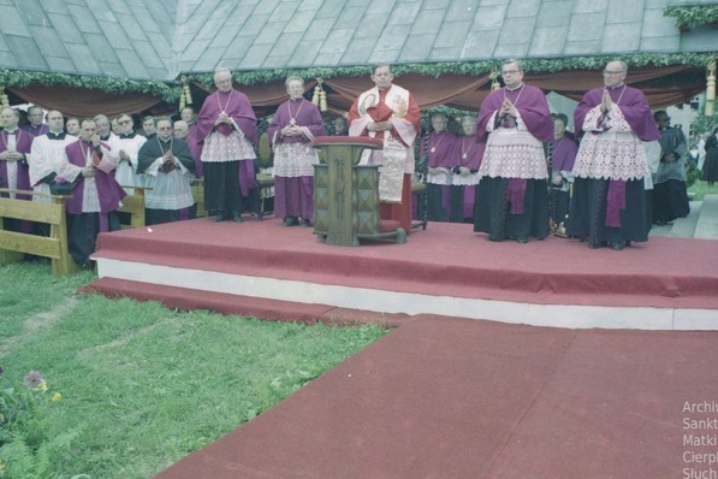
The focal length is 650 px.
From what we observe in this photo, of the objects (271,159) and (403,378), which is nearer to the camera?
(403,378)

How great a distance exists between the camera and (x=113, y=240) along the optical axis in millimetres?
7334

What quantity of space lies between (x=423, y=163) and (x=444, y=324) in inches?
274

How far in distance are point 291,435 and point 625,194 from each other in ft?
14.9

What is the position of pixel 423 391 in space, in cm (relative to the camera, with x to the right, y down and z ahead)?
(37, 88, 377)

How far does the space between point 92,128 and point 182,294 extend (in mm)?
3020

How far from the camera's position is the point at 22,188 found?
924cm

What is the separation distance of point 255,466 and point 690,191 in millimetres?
19096

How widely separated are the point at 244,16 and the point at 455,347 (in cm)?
1085

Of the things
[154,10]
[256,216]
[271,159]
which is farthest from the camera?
[154,10]

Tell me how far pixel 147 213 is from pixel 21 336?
3.77m

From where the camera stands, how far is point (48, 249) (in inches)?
312

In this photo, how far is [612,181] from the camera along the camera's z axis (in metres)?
6.36

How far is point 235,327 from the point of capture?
5.62m

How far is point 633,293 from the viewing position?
5.13m

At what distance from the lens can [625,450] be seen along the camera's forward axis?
305 cm

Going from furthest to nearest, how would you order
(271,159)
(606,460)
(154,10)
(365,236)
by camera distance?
(154,10) > (271,159) > (365,236) > (606,460)

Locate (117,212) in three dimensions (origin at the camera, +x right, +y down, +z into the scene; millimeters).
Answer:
(-3436, -386, 9157)

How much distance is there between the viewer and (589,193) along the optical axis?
262 inches

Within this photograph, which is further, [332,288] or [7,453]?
[332,288]

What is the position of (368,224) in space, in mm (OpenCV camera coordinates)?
(97, -155, 6593)

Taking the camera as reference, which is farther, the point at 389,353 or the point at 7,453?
the point at 389,353

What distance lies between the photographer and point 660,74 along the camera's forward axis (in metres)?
9.18
